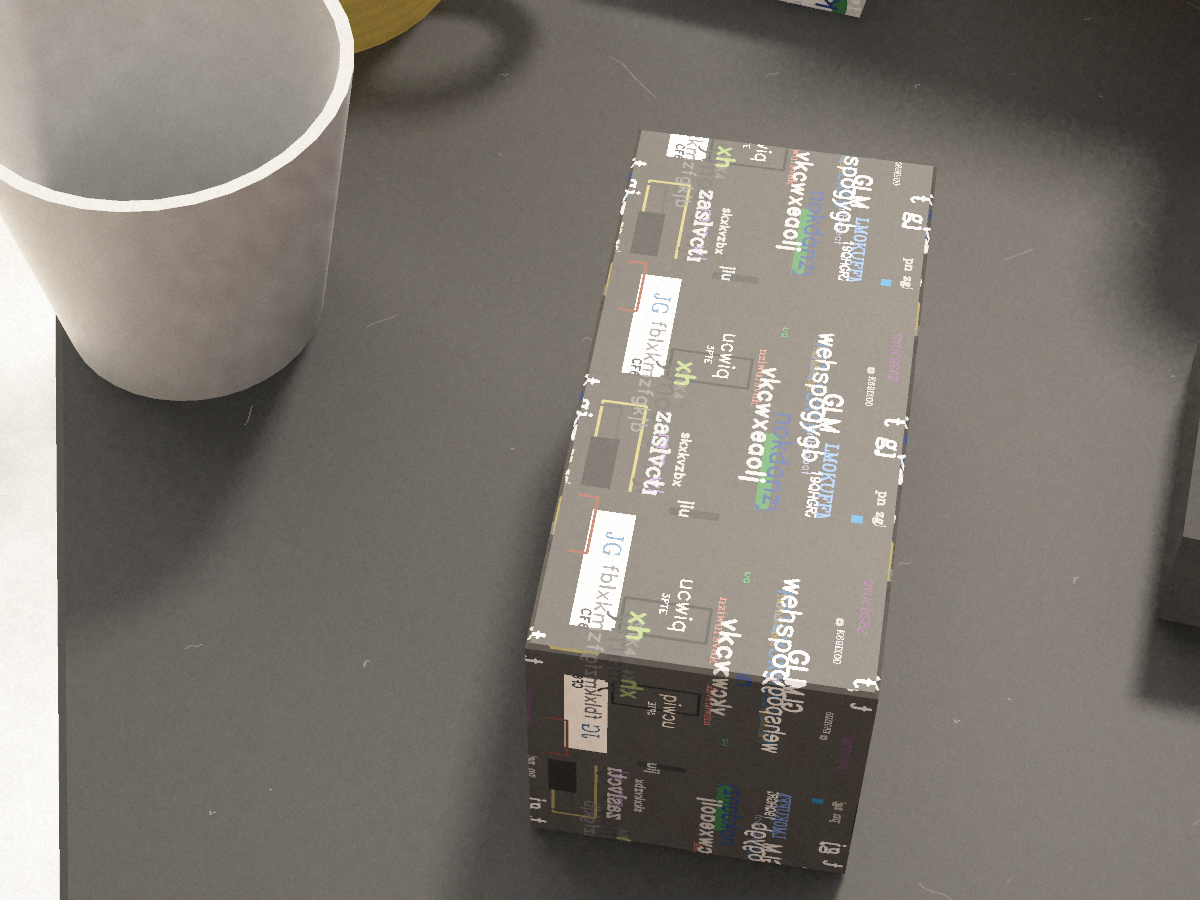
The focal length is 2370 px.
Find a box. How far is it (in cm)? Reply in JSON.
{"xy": [731, 505], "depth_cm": 43.7}
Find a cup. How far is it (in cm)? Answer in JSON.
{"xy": [171, 133], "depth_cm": 55.3}
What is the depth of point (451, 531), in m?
0.515
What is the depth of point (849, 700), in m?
0.415
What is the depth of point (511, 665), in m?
0.494
